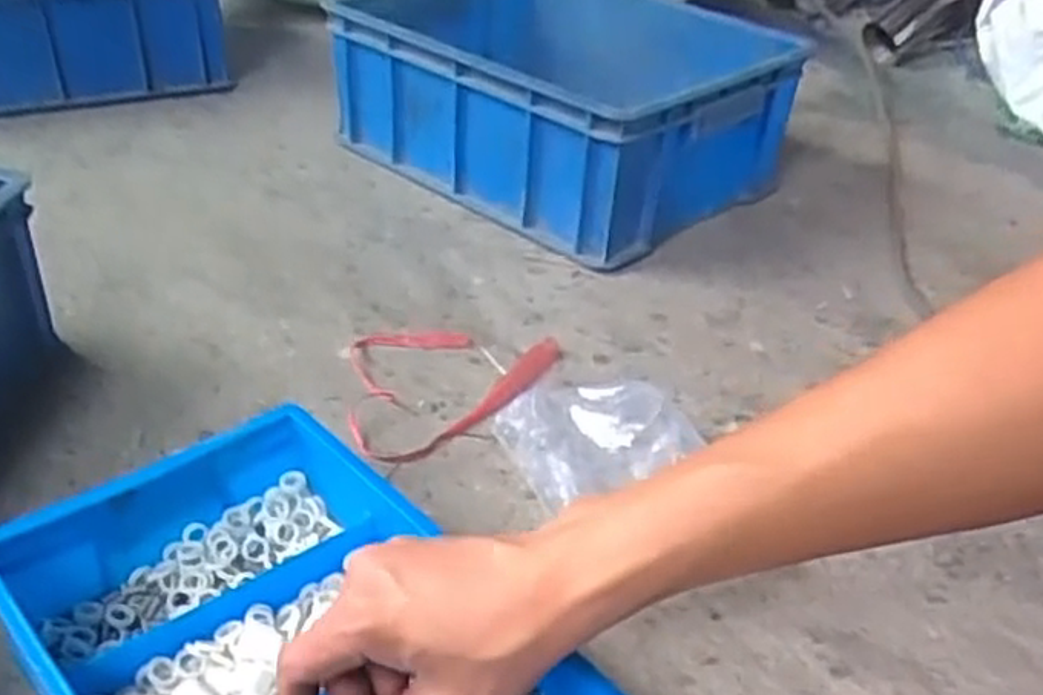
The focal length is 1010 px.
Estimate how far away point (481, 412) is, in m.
0.75
